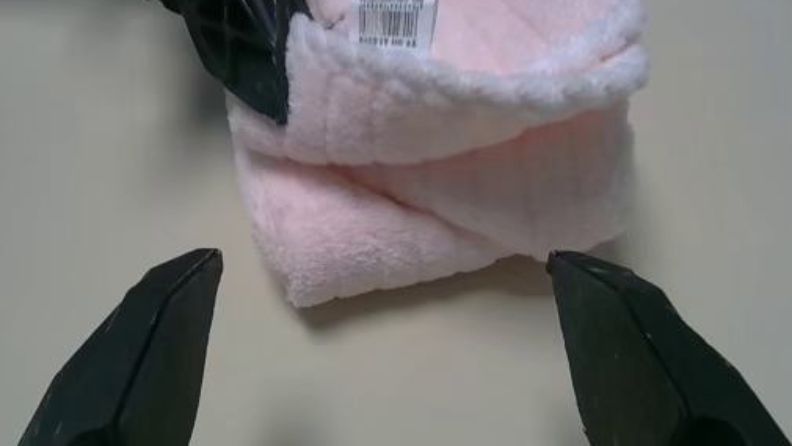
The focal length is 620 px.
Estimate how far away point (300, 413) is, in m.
0.158
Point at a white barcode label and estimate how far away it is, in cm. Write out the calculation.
Location: (394, 16)
Opposite edges: (356, 25), (435, 25)
Size in pixels = 435 - 356 = 79 px
Actual size ≈ 2.1 cm
Distance = focal length × actual size / size in pixels = 620 × 2.1 / 79 = 16.5 cm
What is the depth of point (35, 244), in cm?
18.8
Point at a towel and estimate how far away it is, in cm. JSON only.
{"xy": [483, 112], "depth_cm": 13.9}
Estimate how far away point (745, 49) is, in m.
0.265
